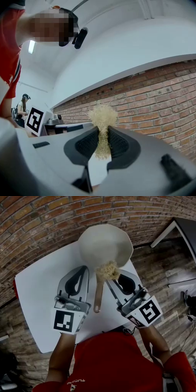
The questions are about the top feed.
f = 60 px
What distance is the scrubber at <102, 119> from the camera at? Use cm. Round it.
10 cm
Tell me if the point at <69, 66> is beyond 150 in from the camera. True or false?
False
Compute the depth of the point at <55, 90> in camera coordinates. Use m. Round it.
1.81 m
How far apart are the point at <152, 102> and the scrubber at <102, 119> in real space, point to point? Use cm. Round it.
52 cm
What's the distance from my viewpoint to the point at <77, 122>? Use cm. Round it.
88 cm
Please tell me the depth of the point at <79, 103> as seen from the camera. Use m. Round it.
0.96 m
